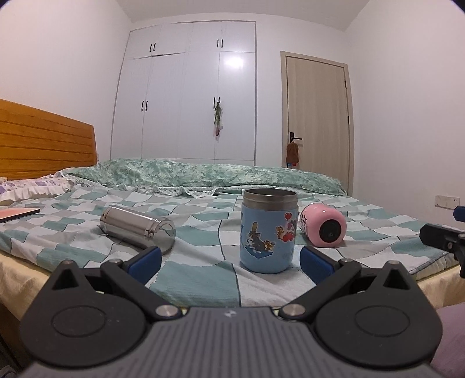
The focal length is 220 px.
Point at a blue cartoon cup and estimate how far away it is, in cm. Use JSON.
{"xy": [269, 230], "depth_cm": 28.4}
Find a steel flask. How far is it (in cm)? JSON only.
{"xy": [138, 230], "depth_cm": 34.2}
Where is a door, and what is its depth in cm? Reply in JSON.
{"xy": [317, 116], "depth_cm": 235.1}
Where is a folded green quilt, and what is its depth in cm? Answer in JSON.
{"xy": [203, 176], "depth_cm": 124.9}
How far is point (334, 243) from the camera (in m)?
0.39
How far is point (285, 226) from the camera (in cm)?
28.5
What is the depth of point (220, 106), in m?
2.34
